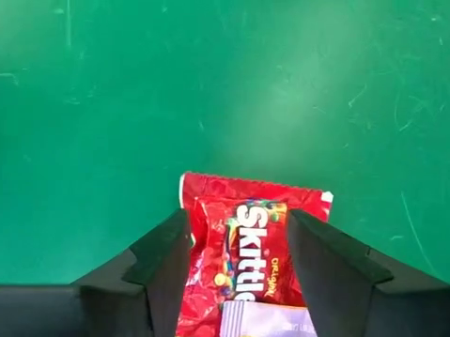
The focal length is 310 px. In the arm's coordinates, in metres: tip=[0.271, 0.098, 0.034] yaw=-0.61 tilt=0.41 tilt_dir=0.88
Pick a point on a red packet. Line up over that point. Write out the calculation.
Red packet: at (246, 249)
Spot straight below the gripper: (236, 218)
Error right in the picture ~ 0.005 m
Error up in the picture ~ -0.014 m
Picture right, in the arm's axes = (cos(yaw), sin(yaw)) = (cos(-0.61), sin(-0.61)) = (0.820, -0.573)
Picture up, in the arm's axes = (-sin(yaw), cos(yaw)) = (0.573, 0.820)
Move = error right * picture right + error up * picture up = 0.005 * (0.820, -0.573) + (-0.014) * (0.573, 0.820) = (-0.004, -0.014) m
New position = tip + move = (0.271, 0.098) + (-0.004, -0.014) = (0.267, 0.084) m
Length of the move = sqrt((-0.004)**2 + (-0.014)**2) = 0.015 m
Lined up already (within 0.02 m)? 0.015 < 0.02, so yes
